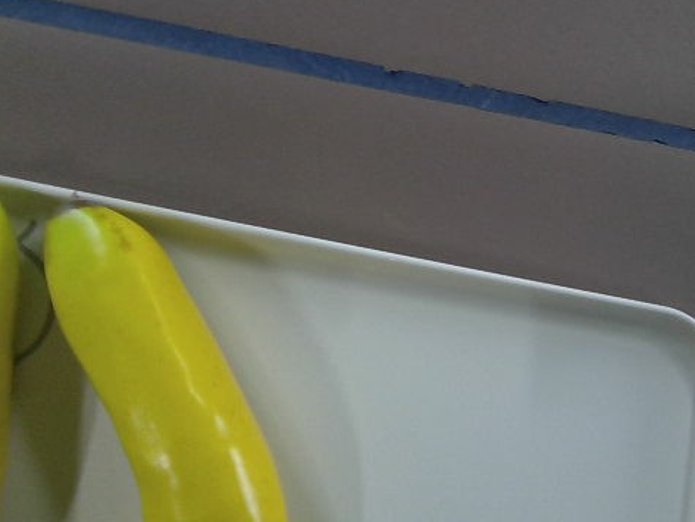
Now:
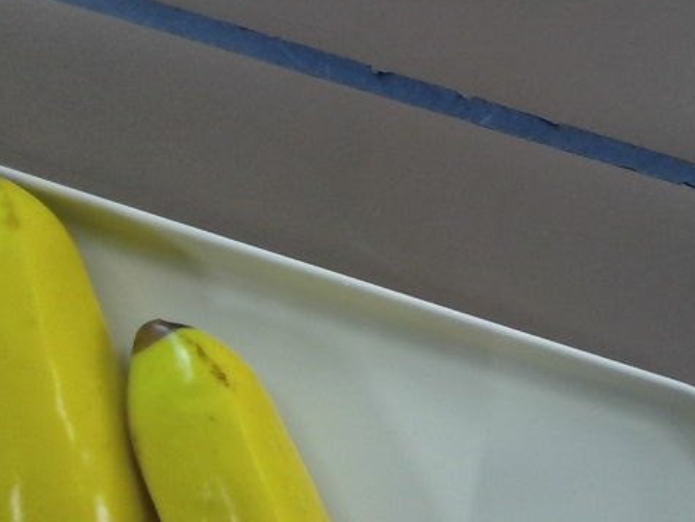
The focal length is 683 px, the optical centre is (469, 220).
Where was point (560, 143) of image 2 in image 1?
[550, 117]
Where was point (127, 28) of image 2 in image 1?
[168, 55]
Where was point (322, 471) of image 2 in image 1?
[390, 408]
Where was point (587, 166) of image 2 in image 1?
[573, 135]
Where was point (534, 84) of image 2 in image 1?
[523, 67]
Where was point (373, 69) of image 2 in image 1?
[386, 69]
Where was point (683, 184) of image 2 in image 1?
[654, 141]
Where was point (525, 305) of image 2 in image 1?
[534, 257]
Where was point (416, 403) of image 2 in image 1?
[457, 346]
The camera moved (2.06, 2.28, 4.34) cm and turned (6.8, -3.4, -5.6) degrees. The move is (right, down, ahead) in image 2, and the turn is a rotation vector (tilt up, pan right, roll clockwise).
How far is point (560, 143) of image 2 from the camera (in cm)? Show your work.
Match in image 1: (550, 117)
Lens distortion: small
Corrected for the turn = (550, 117) rotated by (-6.8, 3.4, 5.6) degrees = (596, 208)
Parallax in y = 208 - 143 = 65 px
Pixels from centre = 208 - 220 = -12 px
Depth = (focal length × move down - pixels from centre × move ahead) / parallax = (683 × 2.28 - (-12) × 4.34) / 65 = (1557.24 - (-52.08)) / 65 = 1609.32 / 65 = 24.8 cm
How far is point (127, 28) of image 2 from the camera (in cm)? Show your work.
Match in image 1: (168, 55)
Lens distortion: small
Corrected for the turn = (168, 55) rotated by (-6.8, 3.4, 5.6) degrees = (234, 116)
Parallax in x = 234 - 127 = 107 px
Pixels from centre = 234 - 469 = -235 px
Depth = (focal length × move right - pixels from centre × move ahead) / parallax = (683 × 2.06 - (-235) × 4.34) / 107 = (1406.98 - (-1019.9)) / 107 = 2426.88 / 107 = 22.7 cm
